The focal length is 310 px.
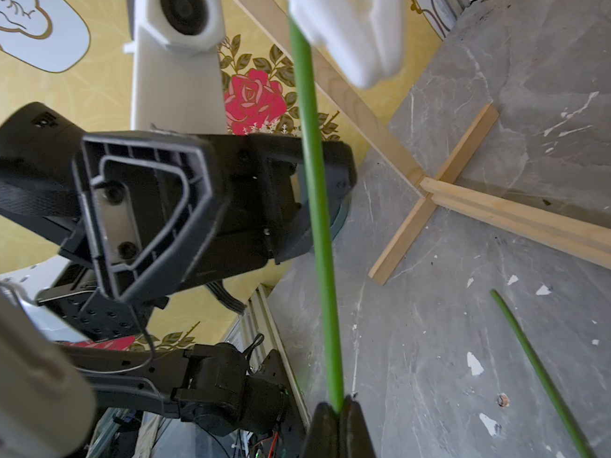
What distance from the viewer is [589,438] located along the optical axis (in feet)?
0.642

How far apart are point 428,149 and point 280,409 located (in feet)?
1.395

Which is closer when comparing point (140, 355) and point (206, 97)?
point (206, 97)

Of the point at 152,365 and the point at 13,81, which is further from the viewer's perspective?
the point at 13,81

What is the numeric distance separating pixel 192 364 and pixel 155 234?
30.8cm

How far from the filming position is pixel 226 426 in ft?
1.274

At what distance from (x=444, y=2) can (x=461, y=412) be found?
72.6 centimetres

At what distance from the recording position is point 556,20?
41.7 centimetres

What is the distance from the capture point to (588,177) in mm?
281

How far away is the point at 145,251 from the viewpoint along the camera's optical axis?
12.3 cm

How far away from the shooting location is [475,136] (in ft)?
1.336

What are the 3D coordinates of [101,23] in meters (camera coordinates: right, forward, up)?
(-0.309, 0.523, 0.294)

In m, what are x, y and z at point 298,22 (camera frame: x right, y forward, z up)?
(-0.001, 0.062, 0.037)

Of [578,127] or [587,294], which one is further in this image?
[578,127]

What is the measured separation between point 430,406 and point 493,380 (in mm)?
65

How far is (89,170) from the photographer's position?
13.2 cm

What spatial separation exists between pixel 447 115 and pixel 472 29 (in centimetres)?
20.6

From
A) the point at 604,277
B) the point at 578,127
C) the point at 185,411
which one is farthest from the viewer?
the point at 185,411

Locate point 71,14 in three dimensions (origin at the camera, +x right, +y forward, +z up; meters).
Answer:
(-0.345, 0.511, 0.297)

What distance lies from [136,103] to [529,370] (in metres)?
0.320

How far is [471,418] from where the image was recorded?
0.259 meters

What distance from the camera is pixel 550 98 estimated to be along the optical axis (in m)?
0.360

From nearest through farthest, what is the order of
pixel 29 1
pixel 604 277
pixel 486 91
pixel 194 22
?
pixel 194 22 → pixel 604 277 → pixel 486 91 → pixel 29 1
